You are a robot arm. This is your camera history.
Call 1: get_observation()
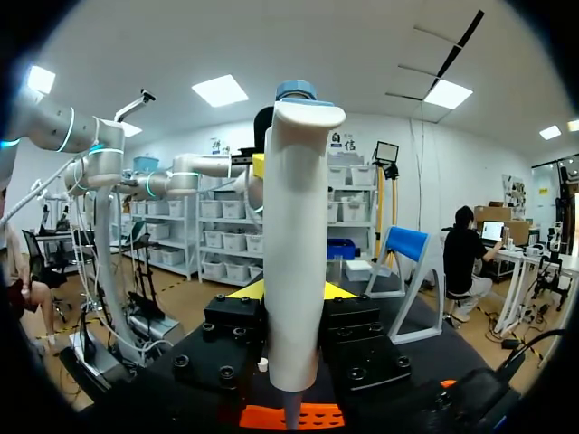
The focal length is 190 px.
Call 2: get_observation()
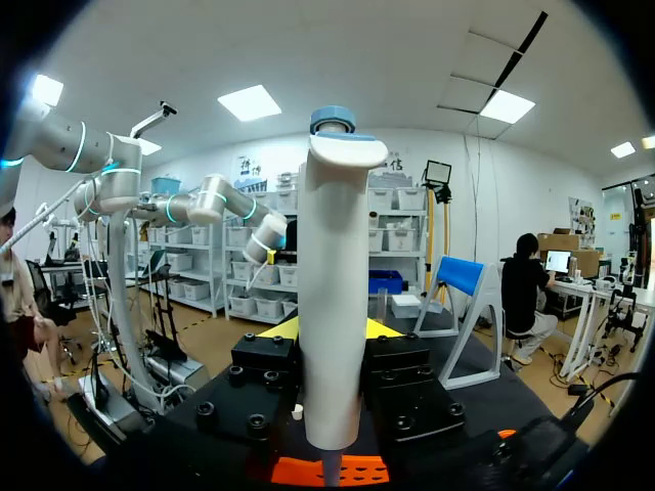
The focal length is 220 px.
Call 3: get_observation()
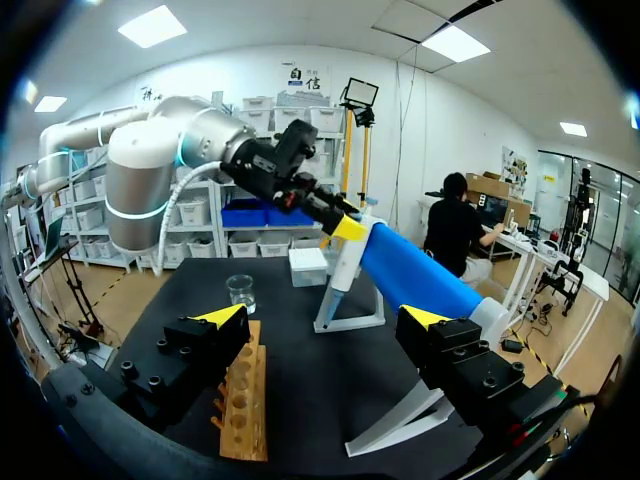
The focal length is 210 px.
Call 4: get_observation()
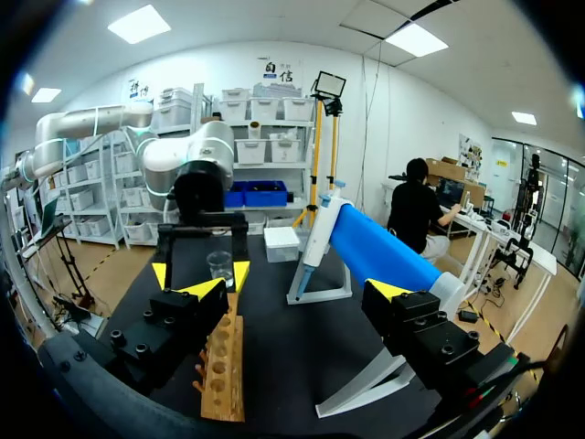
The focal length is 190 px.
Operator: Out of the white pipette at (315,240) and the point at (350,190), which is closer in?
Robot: the white pipette at (315,240)
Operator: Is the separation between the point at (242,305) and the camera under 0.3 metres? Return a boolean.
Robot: false
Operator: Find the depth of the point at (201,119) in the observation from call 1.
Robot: 2.81 metres
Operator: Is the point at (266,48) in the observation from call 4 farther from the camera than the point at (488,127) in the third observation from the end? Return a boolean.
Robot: false
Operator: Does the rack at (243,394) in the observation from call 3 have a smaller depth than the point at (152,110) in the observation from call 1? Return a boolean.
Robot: true
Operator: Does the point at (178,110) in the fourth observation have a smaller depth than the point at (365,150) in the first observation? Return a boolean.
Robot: true
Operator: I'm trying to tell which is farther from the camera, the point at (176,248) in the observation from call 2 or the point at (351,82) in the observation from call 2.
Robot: the point at (176,248) in the observation from call 2
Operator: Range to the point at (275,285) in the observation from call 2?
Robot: 2.31 metres
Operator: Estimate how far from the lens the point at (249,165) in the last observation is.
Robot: 1.76 metres
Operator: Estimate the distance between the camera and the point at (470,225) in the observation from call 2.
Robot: 2.44 metres
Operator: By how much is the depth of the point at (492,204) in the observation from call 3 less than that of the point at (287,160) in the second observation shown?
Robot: 1.37 metres
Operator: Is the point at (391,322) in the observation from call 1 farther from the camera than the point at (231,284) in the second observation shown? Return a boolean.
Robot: false
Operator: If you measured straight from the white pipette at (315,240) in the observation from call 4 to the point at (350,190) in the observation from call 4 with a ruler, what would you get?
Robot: 2.43 metres
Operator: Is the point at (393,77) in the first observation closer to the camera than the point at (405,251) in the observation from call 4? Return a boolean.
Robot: false
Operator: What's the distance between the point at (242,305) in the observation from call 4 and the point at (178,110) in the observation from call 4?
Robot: 1.97 metres
